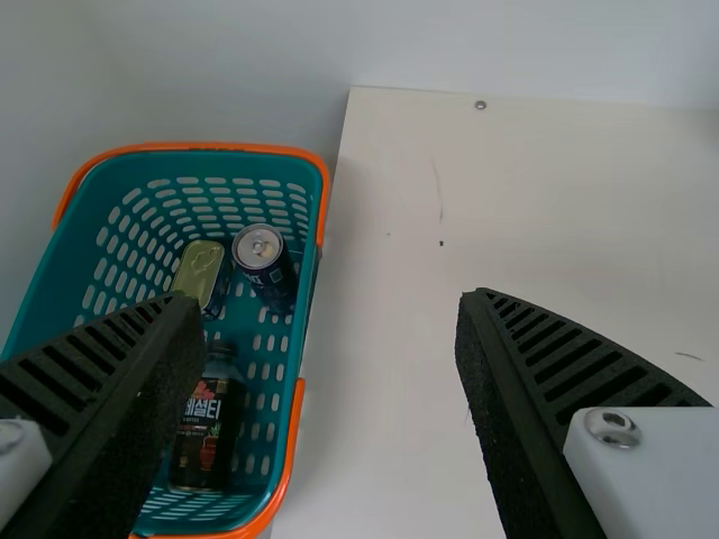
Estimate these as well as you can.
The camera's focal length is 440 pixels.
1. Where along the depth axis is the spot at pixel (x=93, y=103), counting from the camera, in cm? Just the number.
57.1
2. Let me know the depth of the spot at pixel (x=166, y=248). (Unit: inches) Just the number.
23.3
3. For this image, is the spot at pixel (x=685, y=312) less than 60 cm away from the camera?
Yes
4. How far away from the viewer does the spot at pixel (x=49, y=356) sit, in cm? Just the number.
8.7
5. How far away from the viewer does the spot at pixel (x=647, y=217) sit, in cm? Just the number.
47.9
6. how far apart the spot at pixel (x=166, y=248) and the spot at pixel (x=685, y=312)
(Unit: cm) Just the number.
61.2
